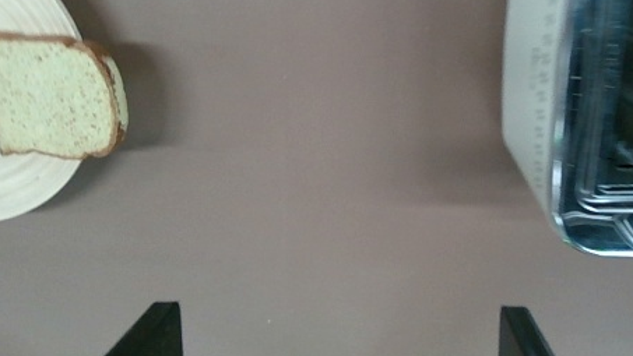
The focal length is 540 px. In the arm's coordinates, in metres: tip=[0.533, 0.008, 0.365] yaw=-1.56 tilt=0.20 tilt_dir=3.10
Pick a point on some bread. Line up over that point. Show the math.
Bread: pixel (56, 91)
Spot straight below the gripper: (369, 64)
Error right in the image ≈ -0.274 m
Error up in the image ≈ -0.011 m
Image right, in the arm's axes = (cos(yaw), sin(yaw)) = (cos(-1.56), sin(-1.56)) = (0.011, -1.000)
Image up, in the arm's axes = (-sin(yaw), cos(yaw)) = (1.000, 0.011)
Move = error right × image right + error up × image up = -0.274 × (0.011, -1.000) + (-0.011) × (1.000, 0.011) = (-0.014, 0.274) m
Target = tip + move = (0.533, 0.008) + (-0.014, 0.274) = (0.519, 0.282) m
Distance to move = √((-0.014)² + 0.274²) = 0.274 m
Lined up before the move (within 0.02 m)? 0.274 ≥ 0.02, so no
